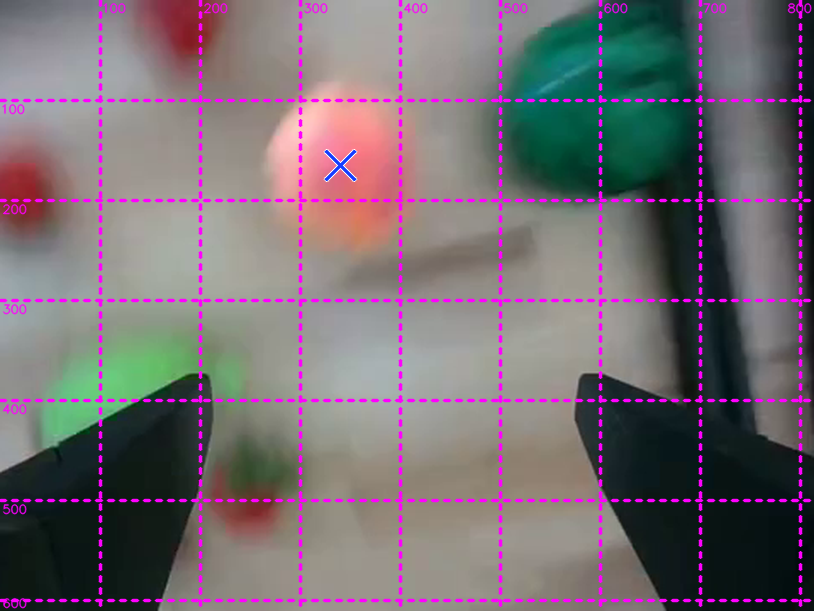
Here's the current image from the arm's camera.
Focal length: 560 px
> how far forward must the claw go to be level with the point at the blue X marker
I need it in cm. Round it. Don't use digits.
Nine centimetres.
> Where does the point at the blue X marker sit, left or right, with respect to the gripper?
Left.
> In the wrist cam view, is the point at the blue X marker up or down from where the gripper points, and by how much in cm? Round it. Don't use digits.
Three centimetres up.
